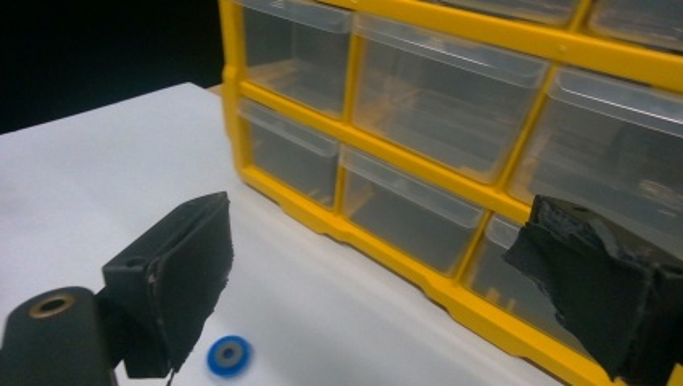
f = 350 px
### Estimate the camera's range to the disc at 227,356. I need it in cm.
Approx. 24.3 cm.

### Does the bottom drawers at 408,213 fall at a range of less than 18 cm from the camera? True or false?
False.

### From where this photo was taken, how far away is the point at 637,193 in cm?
Approx. 17.6 cm.

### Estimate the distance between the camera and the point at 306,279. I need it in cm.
Approx. 30.3 cm.

